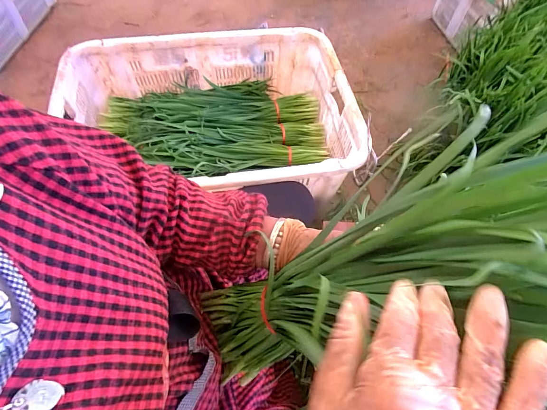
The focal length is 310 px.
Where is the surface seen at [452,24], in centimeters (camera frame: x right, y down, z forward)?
(81.3, -82.2, 142.1)

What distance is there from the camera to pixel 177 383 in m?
0.324

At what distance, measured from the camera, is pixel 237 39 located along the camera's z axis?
86.1 centimetres

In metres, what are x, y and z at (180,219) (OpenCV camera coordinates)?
(-0.108, 0.017, 0.361)

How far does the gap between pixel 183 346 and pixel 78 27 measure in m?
1.842

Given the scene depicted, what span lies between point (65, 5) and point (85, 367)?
78.49 inches

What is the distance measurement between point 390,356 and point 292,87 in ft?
3.305

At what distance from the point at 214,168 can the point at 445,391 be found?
676 mm

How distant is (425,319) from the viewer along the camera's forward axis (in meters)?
0.190

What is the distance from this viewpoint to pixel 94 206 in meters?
0.249

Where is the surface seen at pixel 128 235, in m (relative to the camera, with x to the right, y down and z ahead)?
(-0.130, 0.027, 0.280)

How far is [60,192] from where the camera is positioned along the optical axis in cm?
22.6

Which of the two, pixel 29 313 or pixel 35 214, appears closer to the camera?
pixel 29 313

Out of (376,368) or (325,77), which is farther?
(325,77)

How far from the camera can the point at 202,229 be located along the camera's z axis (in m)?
0.371

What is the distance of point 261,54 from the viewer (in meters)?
0.916

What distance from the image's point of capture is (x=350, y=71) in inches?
55.25

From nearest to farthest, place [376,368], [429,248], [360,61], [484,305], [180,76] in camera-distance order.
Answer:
[376,368], [484,305], [429,248], [180,76], [360,61]

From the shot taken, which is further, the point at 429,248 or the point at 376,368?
the point at 429,248

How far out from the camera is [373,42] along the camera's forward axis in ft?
4.911

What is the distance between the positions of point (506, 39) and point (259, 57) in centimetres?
65.0

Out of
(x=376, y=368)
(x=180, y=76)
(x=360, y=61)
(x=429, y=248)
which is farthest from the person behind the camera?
(x=360, y=61)

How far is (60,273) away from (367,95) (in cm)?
136.8
